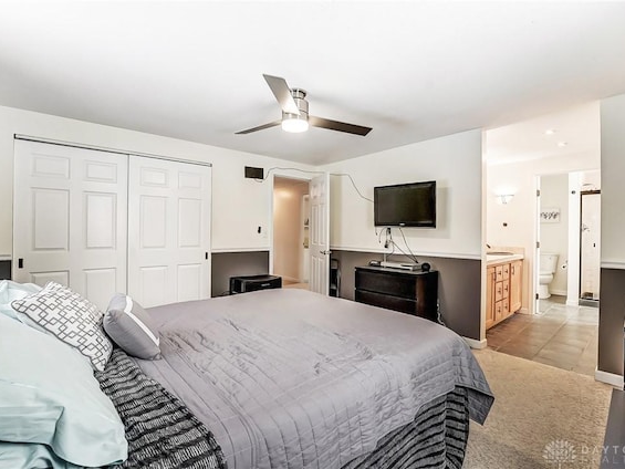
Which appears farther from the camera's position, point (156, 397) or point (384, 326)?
point (384, 326)

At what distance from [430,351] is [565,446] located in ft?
3.78

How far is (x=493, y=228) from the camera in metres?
5.50

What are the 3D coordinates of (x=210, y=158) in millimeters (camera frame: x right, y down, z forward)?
(-1341, -1000, 4216)

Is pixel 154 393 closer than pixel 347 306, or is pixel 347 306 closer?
pixel 154 393

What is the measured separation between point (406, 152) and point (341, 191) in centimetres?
128

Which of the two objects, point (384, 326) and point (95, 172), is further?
point (95, 172)

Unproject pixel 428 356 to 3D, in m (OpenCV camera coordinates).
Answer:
(0.58, 0.61, 1.59)

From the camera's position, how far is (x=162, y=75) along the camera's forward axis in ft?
7.58

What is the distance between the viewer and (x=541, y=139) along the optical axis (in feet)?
12.8

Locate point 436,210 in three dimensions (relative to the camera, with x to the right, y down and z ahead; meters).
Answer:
(1.50, -0.29, 3.87)

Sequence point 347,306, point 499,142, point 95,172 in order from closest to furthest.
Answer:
point 347,306 → point 95,172 → point 499,142

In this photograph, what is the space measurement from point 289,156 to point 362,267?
6.42 ft

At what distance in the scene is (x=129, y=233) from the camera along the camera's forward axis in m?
3.61

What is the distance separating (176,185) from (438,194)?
10.5 feet

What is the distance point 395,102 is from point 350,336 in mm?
2031

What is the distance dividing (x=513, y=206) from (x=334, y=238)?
9.67 feet

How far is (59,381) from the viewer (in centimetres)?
82

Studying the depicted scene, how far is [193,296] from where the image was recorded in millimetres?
4068

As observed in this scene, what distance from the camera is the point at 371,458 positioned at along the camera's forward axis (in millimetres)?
1266

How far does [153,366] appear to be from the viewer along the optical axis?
1.35m

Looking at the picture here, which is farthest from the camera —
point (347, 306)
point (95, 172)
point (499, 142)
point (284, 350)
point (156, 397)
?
point (499, 142)

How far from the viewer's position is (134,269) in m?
3.64
